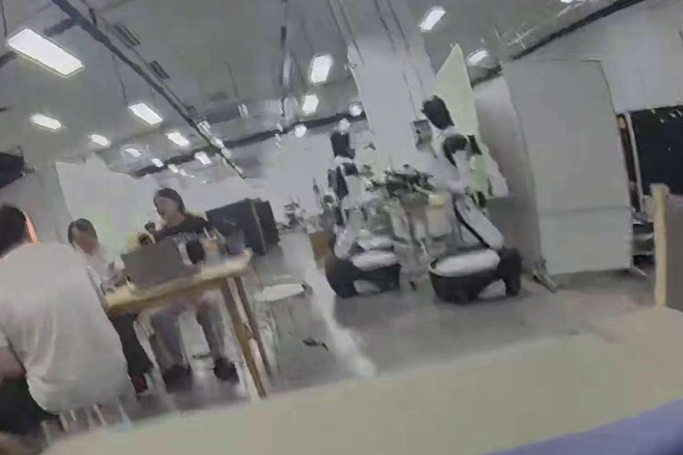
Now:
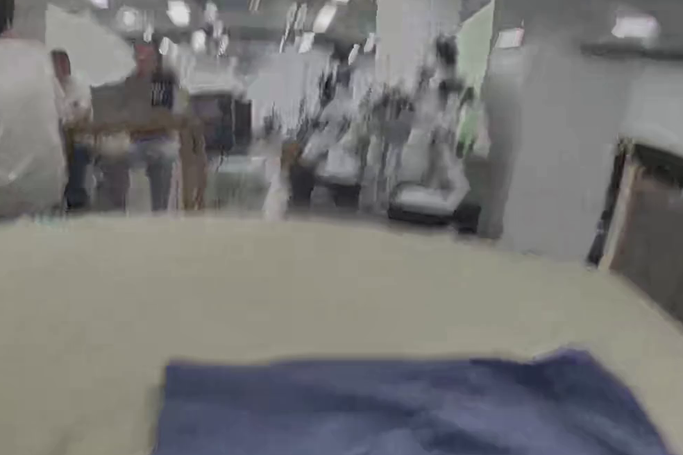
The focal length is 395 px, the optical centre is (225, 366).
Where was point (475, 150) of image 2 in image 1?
[495, 193]
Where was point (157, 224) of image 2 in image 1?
[232, 415]
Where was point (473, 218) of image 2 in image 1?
[516, 263]
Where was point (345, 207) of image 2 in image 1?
[390, 290]
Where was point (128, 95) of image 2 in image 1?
[159, 258]
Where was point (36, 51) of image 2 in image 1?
[64, 246]
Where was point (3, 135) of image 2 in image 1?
[57, 339]
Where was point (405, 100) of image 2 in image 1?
[415, 172]
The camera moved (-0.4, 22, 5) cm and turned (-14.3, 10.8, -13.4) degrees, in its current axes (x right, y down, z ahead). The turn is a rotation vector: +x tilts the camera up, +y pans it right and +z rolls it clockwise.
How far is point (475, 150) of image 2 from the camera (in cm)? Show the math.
Match in image 1: (495, 193)
Lens distortion: too large to triangulate
Depth by eye ≈ 260.7 cm
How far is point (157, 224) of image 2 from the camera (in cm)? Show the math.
Match in image 1: (232, 415)
Lens distortion: too large to triangulate
Depth by eye ≈ 89.4 cm
